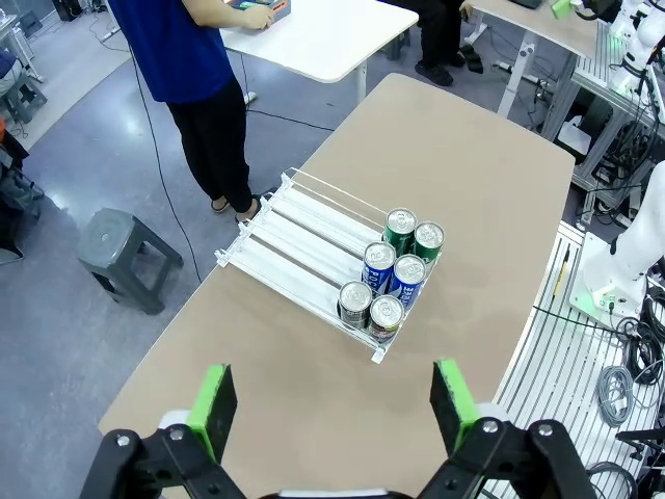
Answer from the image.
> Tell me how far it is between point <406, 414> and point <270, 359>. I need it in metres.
0.263 m
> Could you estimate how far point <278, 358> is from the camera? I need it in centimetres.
65.6 cm
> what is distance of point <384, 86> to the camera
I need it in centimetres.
98.8 cm
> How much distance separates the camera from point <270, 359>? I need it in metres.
0.655 m
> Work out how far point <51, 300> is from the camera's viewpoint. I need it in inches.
64.5 in
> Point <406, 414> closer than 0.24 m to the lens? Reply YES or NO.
NO
